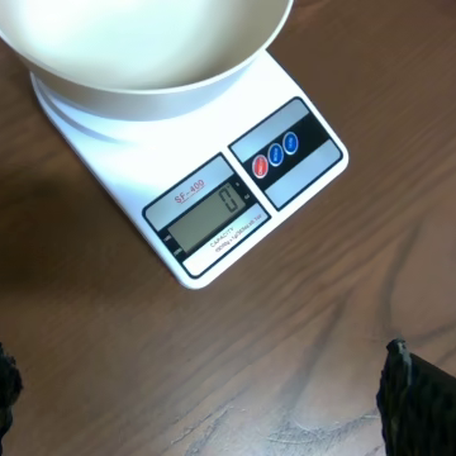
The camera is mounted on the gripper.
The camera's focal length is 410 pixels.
Does the scale at (229, 190) lie on the left-hand or right-hand side of the gripper?
right

How far into the scene is the scale at (229, 190), counting from the camera (cm)?
27.3

